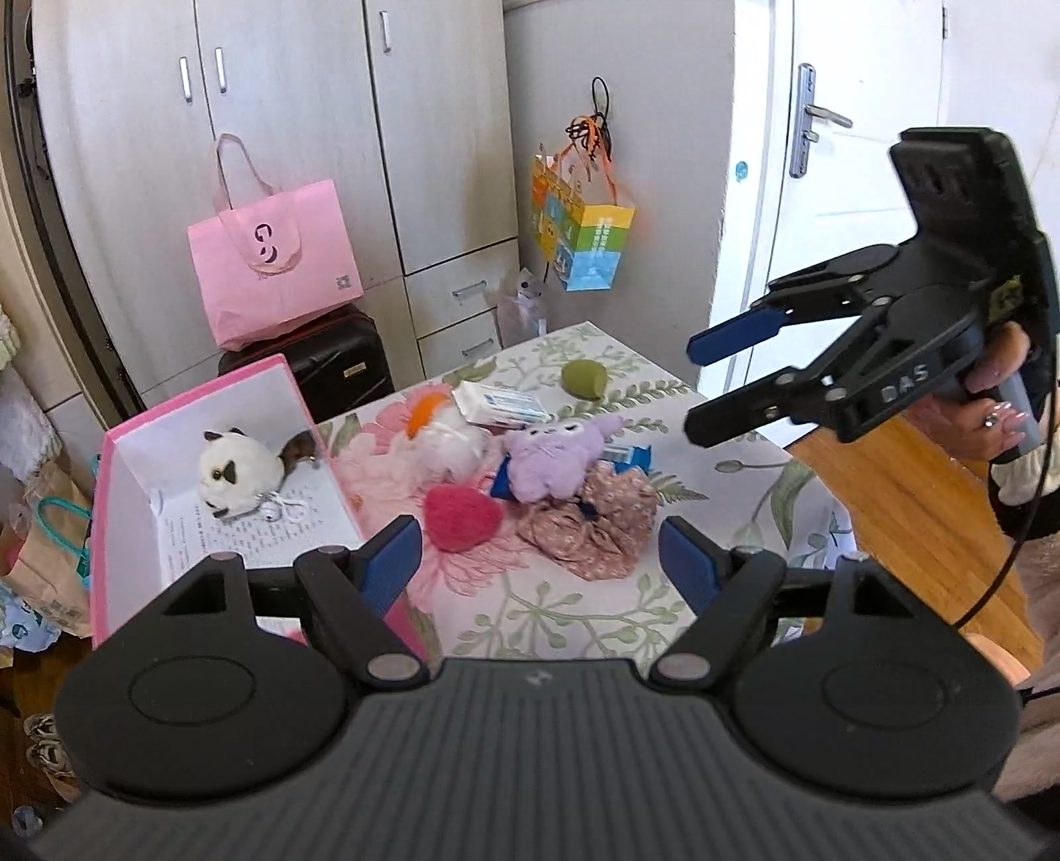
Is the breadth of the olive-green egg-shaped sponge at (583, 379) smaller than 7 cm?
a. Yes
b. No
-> a.
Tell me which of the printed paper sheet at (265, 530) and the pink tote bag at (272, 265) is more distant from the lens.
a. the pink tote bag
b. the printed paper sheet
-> a.
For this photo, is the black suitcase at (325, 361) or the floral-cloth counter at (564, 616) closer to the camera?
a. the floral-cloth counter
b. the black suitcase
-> a.
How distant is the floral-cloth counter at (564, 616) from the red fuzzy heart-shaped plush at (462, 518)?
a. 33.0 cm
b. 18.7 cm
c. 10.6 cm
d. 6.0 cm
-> c.
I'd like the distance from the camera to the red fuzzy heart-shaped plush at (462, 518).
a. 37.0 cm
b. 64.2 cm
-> a.
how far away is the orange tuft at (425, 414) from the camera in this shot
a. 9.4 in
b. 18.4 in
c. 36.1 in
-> b.
